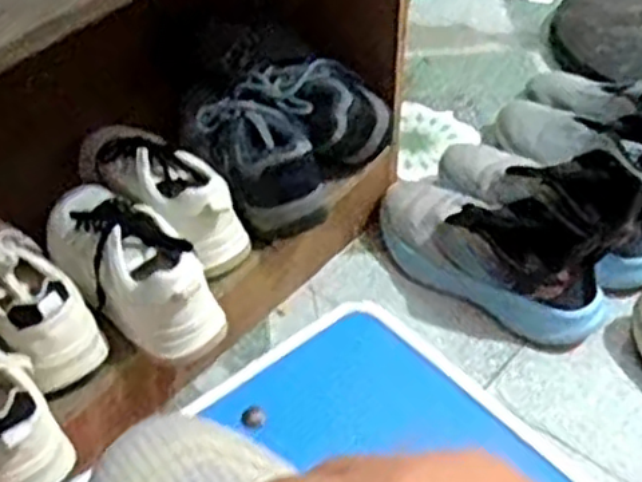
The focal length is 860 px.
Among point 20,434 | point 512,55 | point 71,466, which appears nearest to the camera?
point 20,434

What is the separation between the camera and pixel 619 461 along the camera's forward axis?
0.85 meters

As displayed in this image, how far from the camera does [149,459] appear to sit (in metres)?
0.29

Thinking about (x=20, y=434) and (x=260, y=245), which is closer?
(x=20, y=434)

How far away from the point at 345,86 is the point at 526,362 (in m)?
0.36

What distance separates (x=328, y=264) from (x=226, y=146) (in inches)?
7.84

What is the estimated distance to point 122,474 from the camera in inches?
11.25

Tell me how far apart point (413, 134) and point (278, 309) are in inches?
14.45

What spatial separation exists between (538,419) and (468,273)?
17.3 centimetres

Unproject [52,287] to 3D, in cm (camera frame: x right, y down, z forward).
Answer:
(-23.6, 4.1, 75.2)

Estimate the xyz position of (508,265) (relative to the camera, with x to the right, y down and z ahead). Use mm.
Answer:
(198, 26, 924)

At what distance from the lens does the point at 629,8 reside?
1380 mm

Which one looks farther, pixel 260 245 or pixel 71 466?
pixel 260 245

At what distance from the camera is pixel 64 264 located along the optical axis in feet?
2.78

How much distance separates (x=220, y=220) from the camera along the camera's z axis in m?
0.84

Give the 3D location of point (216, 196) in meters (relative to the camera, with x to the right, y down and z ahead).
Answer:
(-0.103, -0.044, 0.842)

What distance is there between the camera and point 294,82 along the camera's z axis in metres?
0.94

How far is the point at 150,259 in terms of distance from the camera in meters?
0.80

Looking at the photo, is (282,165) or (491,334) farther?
(491,334)

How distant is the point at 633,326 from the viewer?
3.109 feet

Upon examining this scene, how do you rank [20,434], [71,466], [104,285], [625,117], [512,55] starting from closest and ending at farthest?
1. [20,434]
2. [71,466]
3. [104,285]
4. [625,117]
5. [512,55]

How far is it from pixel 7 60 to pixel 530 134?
0.78m

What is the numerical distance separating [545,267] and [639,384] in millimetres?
154
